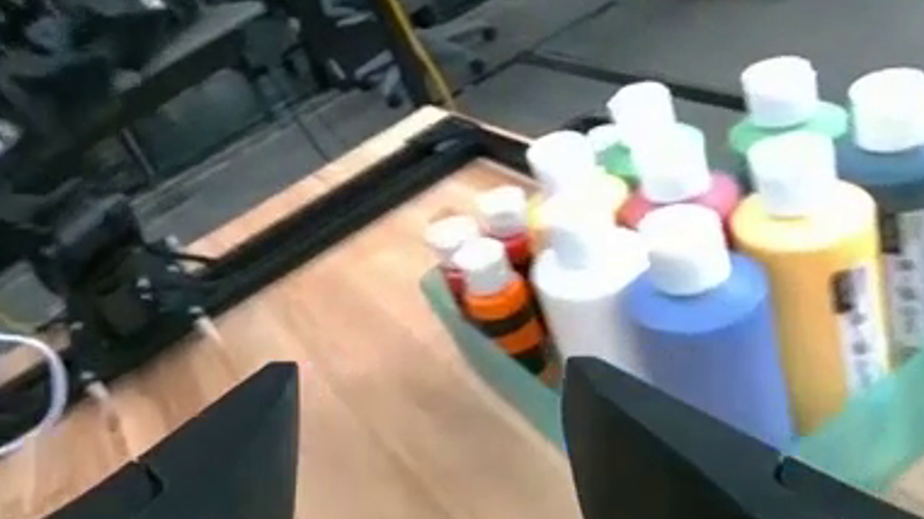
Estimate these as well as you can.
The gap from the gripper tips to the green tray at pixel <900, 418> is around 30.8 cm.
